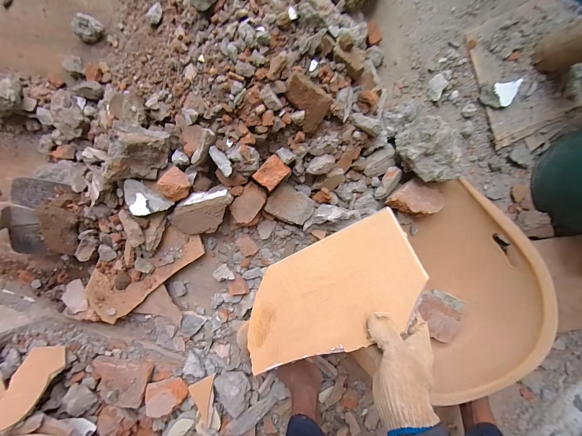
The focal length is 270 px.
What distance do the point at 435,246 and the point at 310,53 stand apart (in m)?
0.51

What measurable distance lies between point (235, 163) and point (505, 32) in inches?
23.24

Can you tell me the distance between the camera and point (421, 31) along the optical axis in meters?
0.55

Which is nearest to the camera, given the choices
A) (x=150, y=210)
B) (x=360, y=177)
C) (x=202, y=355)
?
(x=150, y=210)

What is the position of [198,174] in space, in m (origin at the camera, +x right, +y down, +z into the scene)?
(-0.184, -0.087, 0.537)

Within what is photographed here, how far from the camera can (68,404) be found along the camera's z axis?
56.0cm

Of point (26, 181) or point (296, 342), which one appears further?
point (26, 181)

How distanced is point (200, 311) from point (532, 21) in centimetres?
94.3

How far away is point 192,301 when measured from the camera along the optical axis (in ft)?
2.19

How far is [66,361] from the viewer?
1.904ft

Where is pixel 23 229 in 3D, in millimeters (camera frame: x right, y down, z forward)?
(-556, 24, 558)

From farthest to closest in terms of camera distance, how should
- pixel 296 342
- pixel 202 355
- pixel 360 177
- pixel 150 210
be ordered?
1. pixel 202 355
2. pixel 360 177
3. pixel 150 210
4. pixel 296 342

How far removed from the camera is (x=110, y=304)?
0.61m

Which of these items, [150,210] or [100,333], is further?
[100,333]

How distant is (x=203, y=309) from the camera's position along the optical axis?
0.67 metres

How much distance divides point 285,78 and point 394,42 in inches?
11.40

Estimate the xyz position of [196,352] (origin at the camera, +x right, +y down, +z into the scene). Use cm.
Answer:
(-23.4, 33.3, 66.2)

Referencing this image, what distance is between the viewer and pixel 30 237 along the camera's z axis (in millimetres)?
570

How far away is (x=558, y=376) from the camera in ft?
2.30

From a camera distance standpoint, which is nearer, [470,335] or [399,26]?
[399,26]

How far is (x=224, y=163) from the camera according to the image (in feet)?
1.56

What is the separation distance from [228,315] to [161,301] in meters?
0.16

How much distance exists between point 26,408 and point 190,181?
523mm
